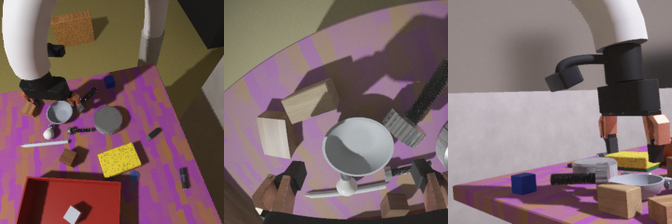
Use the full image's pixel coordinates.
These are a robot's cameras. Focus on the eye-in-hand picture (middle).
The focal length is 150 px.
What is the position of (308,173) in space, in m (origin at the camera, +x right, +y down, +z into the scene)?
(-0.043, 0.093, 0.216)

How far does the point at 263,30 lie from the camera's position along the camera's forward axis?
91.3cm

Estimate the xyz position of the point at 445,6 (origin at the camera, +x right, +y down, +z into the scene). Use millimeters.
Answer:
(122, -129, 112)

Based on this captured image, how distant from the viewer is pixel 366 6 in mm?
791

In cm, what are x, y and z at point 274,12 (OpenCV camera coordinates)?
(-46.2, -70.3, 86.2)

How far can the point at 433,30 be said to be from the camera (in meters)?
0.13

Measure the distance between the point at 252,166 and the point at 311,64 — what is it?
0.20 meters

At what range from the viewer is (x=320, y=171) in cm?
21.2

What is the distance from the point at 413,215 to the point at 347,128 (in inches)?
5.08

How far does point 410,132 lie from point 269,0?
1238 mm

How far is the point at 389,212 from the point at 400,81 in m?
0.20

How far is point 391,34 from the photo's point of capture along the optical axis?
13.7 cm

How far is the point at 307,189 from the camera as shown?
9.12 inches

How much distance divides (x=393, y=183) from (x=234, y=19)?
147.0 centimetres

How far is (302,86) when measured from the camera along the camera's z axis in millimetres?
169

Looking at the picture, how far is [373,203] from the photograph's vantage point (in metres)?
0.23

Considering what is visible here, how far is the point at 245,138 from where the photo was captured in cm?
20.9
